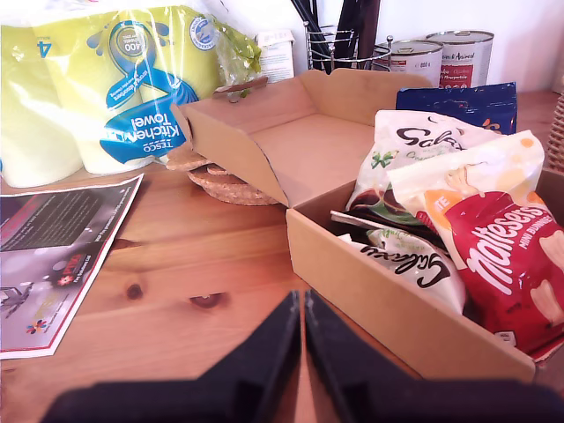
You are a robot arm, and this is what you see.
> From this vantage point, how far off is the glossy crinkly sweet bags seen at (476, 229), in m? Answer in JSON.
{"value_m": 0.259}
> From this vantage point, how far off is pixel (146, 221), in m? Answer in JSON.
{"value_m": 0.445}
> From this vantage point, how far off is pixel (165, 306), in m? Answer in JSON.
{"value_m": 0.325}
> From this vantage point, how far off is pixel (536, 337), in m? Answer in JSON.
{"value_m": 0.224}
